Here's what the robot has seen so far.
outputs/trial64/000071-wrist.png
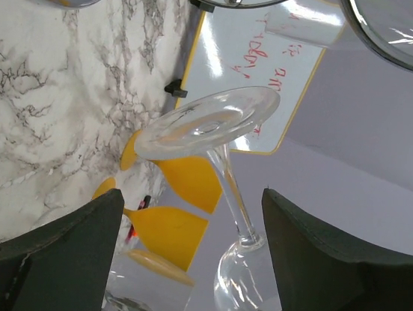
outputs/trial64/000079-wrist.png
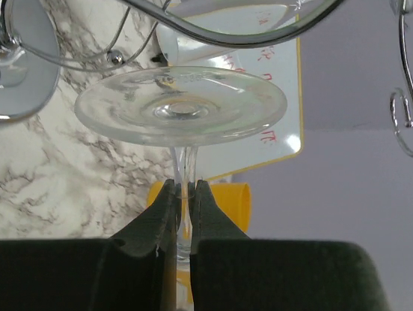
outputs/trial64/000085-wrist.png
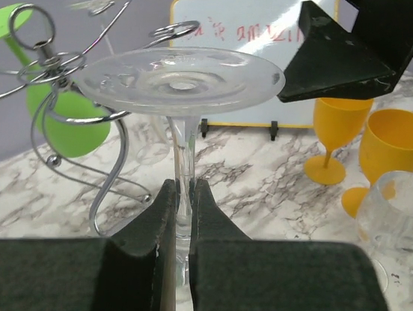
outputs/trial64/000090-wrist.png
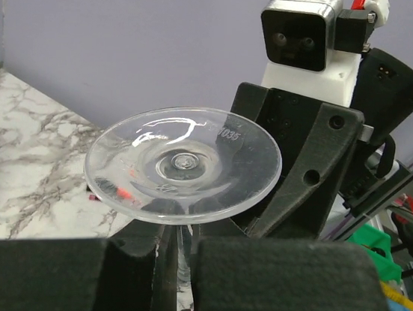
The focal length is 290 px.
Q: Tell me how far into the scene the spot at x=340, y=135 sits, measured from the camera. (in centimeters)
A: Close to 15.4 cm.
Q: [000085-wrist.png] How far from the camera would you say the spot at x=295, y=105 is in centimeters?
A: The depth is 61.2 cm.
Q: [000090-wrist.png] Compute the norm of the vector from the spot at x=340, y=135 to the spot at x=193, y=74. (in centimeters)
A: Close to 56.5 cm.
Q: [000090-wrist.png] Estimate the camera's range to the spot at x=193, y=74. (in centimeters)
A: It's 68.1 cm away.
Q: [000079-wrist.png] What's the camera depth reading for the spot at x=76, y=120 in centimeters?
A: The camera is 35.6 cm from the spot at x=76, y=120.
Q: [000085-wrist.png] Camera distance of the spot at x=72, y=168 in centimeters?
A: It's 61.9 cm away.
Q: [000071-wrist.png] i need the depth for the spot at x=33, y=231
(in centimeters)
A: Roughly 8.3 cm.
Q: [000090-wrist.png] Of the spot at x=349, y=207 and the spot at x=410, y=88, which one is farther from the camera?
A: The spot at x=349, y=207, it's more distant.
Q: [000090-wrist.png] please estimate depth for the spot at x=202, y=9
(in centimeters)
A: About 59.8 cm from the camera.
